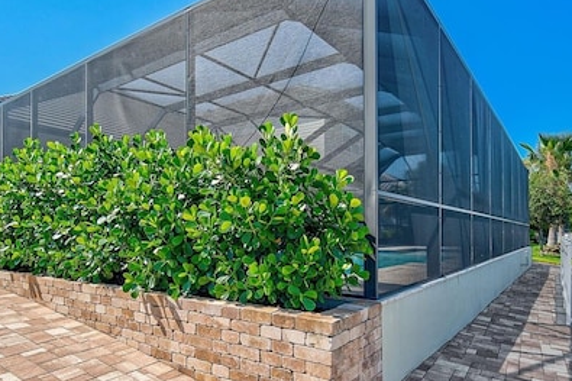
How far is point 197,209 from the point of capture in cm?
330

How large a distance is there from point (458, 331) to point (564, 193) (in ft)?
76.6

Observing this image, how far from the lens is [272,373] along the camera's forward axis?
271cm

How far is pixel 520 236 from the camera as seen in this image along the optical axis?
14342 millimetres

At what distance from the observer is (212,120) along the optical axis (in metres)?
4.37

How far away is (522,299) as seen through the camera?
880 centimetres

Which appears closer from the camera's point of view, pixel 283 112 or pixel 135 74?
pixel 283 112

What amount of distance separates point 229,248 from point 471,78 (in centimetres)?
630

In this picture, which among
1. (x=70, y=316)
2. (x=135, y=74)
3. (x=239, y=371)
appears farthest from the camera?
(x=135, y=74)

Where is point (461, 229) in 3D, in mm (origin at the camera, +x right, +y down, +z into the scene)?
(2581, 619, 6239)

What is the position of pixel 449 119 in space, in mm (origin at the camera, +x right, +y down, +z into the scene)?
(2279, -975, 6053)

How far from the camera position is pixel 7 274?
5.12m

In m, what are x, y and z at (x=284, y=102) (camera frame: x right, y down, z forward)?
(-0.04, -0.85, 3.96)

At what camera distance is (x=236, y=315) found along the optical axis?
292 cm

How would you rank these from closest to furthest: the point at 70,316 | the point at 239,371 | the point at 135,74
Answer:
the point at 239,371 < the point at 70,316 < the point at 135,74

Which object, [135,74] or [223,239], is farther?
[135,74]

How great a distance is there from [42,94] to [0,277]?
11.2ft

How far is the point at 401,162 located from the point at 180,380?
2871 millimetres

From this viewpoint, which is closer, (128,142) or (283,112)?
(283,112)

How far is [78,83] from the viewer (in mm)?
6122

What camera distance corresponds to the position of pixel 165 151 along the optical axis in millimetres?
3861

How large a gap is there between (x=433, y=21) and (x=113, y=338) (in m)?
5.47

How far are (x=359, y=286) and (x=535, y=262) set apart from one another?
19.9 metres
